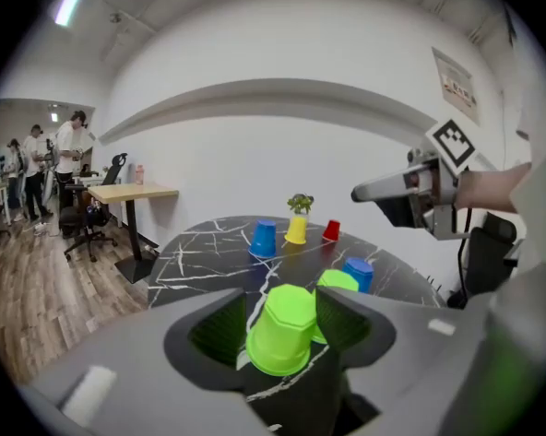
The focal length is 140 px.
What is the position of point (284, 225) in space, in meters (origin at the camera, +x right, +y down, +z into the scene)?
(0.053, 0.034, 0.628)

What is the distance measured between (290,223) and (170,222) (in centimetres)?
126.3

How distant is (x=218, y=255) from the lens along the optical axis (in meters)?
0.292

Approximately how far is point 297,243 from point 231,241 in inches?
8.22

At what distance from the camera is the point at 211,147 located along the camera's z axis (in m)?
0.908

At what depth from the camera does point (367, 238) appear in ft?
2.453

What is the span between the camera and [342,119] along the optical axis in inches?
26.04

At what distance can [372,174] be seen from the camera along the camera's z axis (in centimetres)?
68.1

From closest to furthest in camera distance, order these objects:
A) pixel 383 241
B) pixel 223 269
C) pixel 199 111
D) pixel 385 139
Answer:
1. pixel 223 269
2. pixel 385 139
3. pixel 383 241
4. pixel 199 111

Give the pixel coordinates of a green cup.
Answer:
[283, 328]

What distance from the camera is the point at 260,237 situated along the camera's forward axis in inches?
12.61

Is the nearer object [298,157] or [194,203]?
[298,157]

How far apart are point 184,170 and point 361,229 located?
4.475ft

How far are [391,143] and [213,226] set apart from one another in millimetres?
1030

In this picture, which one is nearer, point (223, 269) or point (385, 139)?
point (223, 269)

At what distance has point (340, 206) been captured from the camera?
0.764 metres

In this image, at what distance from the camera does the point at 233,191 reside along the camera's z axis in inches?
36.42

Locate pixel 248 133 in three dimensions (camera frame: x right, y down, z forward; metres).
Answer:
(-0.162, -0.554, 0.822)
